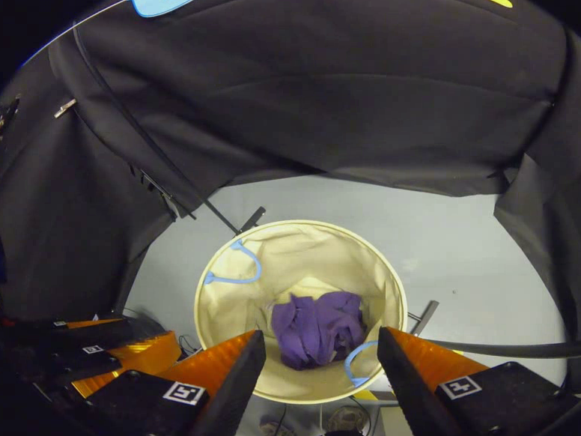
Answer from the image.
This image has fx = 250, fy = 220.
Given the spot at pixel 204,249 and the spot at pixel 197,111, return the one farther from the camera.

spot at pixel 204,249

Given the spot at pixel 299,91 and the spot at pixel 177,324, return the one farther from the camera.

spot at pixel 177,324

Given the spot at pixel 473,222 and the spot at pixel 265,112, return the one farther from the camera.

spot at pixel 473,222

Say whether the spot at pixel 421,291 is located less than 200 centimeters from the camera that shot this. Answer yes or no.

Yes.

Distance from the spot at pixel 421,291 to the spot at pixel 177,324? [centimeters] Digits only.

105.3

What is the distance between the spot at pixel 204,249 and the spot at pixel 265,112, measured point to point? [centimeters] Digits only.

71.9

